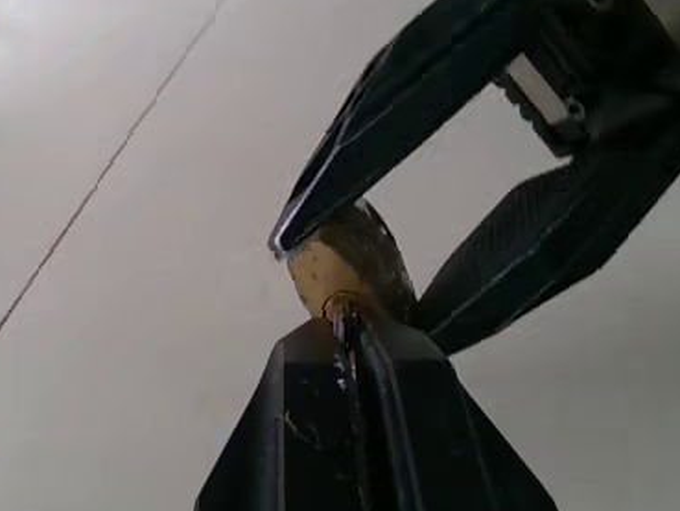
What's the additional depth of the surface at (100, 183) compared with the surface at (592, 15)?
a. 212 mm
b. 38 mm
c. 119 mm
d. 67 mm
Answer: a. 212 mm
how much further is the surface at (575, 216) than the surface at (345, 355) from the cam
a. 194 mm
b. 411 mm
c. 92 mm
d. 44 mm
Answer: d. 44 mm
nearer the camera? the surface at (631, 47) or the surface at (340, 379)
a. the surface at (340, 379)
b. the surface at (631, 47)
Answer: a. the surface at (340, 379)
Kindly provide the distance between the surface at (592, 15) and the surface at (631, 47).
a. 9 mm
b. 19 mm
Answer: a. 9 mm
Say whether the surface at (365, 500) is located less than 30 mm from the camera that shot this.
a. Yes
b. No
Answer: b. No
